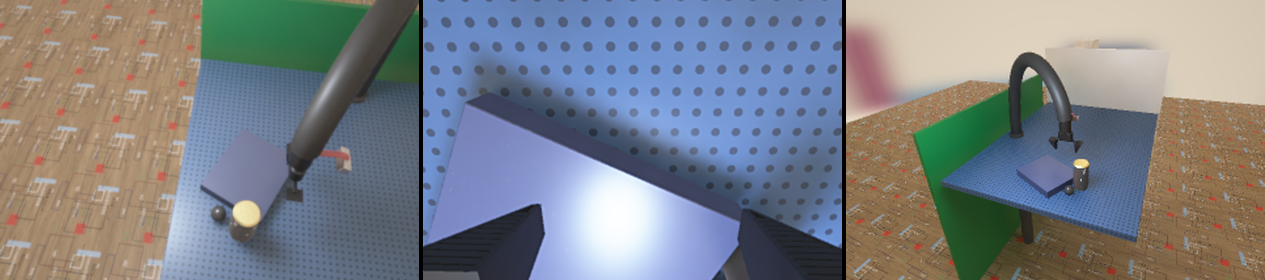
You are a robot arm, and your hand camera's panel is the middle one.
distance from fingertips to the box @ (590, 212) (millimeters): 91
